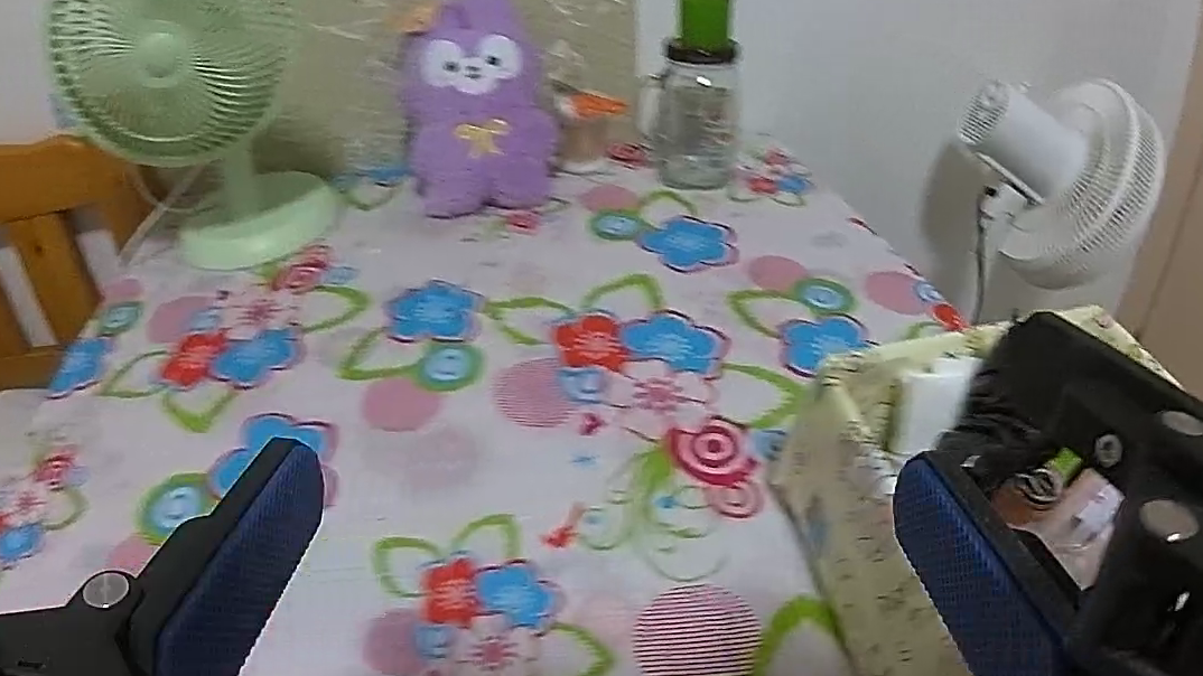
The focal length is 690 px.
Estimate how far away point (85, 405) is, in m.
0.391
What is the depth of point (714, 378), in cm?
43.7
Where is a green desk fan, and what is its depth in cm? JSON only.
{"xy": [174, 50], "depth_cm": 41.5}
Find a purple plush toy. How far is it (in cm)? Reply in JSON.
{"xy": [476, 103], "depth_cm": 61.4}
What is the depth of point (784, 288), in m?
0.524
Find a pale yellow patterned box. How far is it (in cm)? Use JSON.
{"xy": [868, 542], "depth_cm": 24.3}
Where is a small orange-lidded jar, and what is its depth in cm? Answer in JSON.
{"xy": [591, 129], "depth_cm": 68.9}
